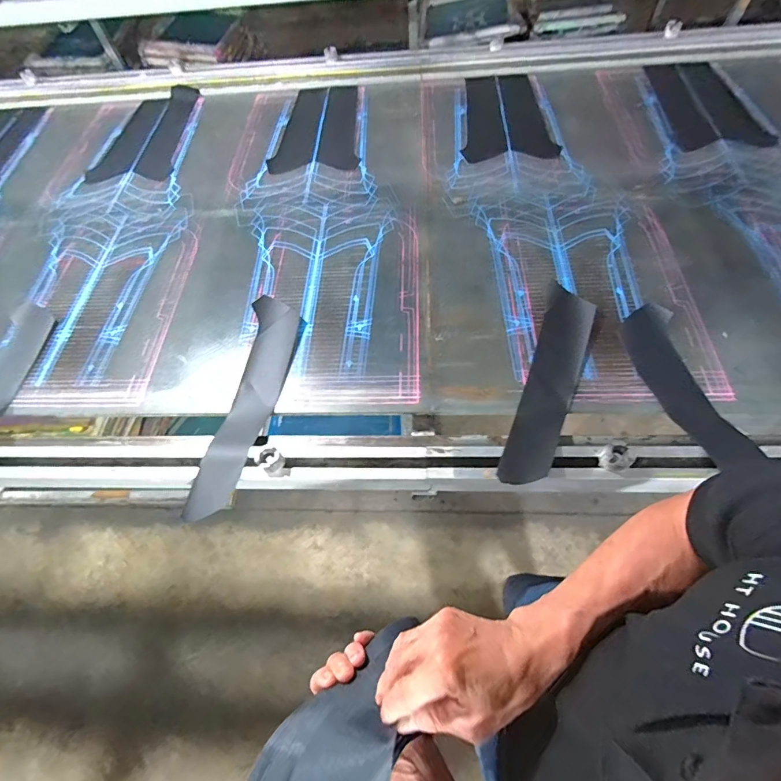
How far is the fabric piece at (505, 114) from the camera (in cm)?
106.1
